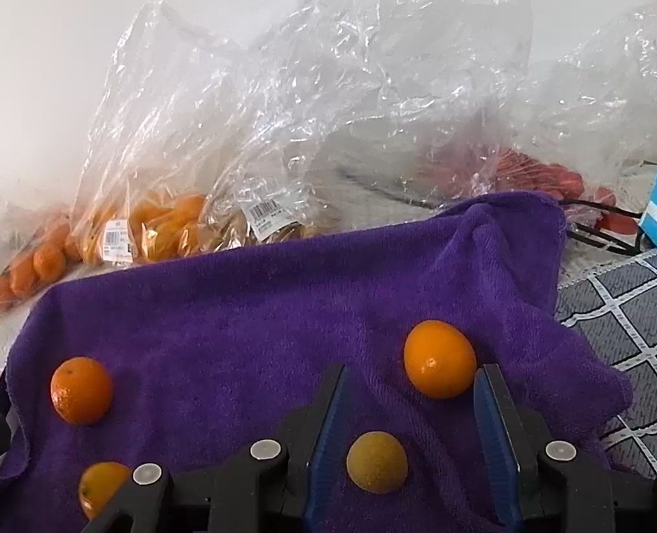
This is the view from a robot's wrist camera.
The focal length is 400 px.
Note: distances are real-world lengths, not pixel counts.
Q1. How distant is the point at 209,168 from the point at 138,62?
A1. Approximately 0.115 meters.

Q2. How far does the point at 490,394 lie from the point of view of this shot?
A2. Approximately 0.094 meters.

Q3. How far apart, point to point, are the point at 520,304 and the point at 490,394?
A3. Approximately 0.083 meters.

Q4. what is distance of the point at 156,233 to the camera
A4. Approximately 0.308 meters.

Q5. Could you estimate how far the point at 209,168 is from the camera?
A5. Approximately 0.331 meters.

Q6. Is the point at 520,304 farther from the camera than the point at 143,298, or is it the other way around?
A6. The point at 143,298.

